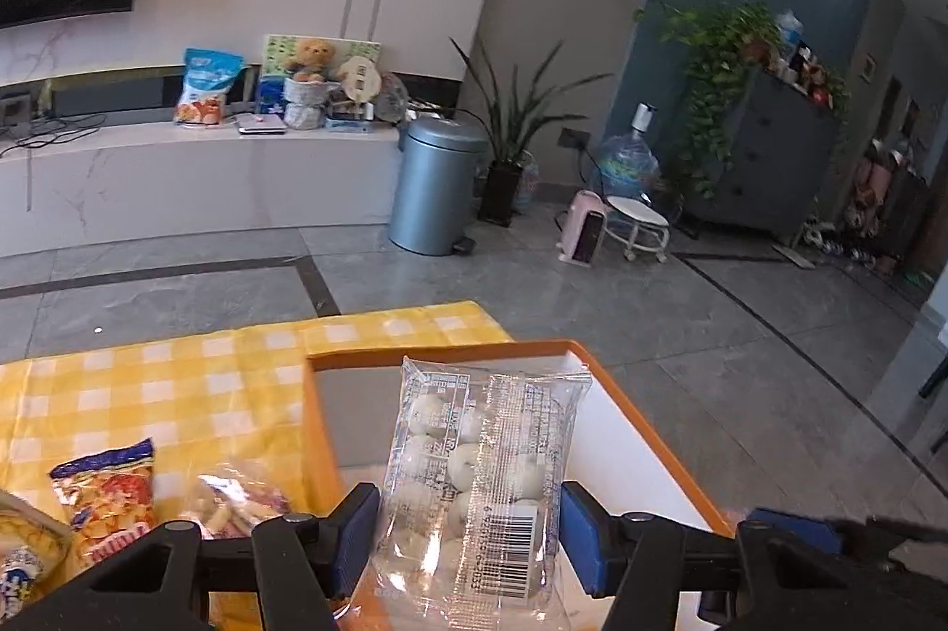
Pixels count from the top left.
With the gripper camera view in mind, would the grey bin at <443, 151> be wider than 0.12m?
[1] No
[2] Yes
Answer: 2
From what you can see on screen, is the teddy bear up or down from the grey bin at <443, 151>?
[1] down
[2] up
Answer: 2
